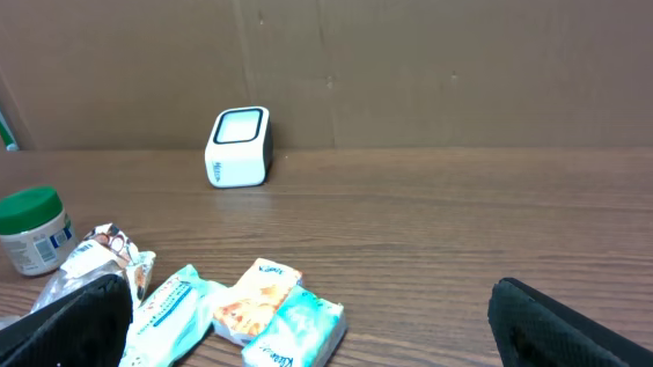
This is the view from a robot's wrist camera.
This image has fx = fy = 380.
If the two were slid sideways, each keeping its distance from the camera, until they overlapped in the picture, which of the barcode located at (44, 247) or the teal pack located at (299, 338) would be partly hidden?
the barcode
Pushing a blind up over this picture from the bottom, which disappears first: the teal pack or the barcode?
the teal pack
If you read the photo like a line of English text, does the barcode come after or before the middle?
before
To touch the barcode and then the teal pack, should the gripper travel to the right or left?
right
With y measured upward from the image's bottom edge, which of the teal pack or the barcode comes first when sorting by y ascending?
the teal pack
